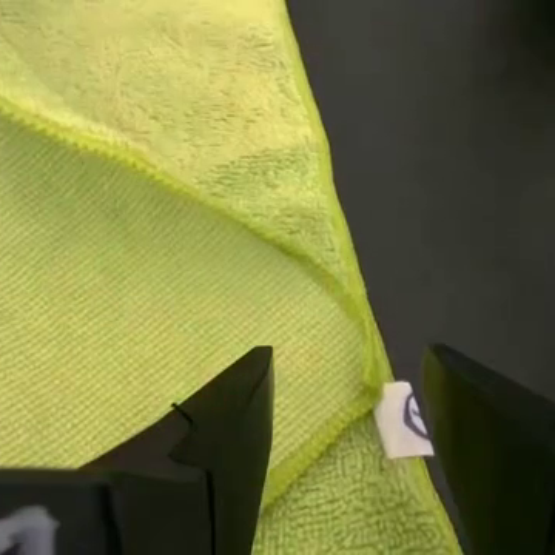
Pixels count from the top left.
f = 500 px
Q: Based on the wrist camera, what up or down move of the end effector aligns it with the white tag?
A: 3 cm down
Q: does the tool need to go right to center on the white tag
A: yep
